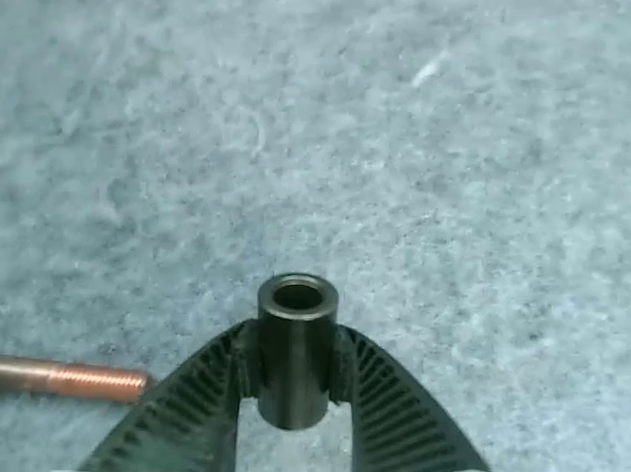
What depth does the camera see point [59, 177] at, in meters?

0.161

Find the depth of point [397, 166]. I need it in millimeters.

150

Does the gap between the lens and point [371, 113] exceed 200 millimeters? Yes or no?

no

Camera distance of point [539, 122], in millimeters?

146

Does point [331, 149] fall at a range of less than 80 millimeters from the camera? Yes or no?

no

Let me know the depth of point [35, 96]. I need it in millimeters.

163

